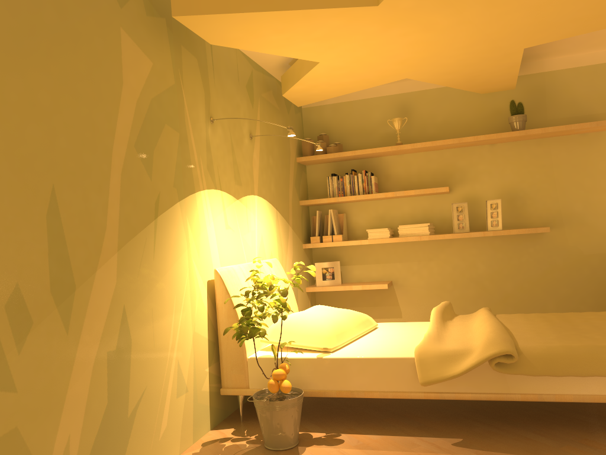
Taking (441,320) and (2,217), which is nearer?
(2,217)

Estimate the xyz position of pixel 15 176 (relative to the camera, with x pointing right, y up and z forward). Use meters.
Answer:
(-0.97, 0.17, 1.78)

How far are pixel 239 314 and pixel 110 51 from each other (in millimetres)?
1524

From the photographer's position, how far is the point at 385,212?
16.1 ft

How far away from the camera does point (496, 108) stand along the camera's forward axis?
182 inches

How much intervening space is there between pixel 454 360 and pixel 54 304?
1.81m

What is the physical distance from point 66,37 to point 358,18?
4.73 feet

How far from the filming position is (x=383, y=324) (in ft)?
12.0

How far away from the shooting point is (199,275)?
2938 mm

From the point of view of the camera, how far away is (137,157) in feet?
8.06

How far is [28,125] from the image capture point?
184cm

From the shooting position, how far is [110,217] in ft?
7.34

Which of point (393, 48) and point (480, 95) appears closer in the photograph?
point (393, 48)

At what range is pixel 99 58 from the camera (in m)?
2.24

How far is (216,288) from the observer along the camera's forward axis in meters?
3.01

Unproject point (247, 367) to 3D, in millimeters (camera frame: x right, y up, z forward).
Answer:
(-316, -790, 2962)

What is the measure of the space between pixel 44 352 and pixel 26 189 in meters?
0.57

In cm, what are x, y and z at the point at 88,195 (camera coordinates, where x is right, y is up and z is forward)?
(-86, 13, 211)

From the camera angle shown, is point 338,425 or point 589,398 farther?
point 338,425

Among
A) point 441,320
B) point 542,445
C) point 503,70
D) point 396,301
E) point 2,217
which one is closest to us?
point 2,217

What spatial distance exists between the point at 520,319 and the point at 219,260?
1.91m

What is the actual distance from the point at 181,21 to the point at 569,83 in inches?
134

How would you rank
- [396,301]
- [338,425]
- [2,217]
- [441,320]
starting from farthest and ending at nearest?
1. [396,301]
2. [441,320]
3. [338,425]
4. [2,217]
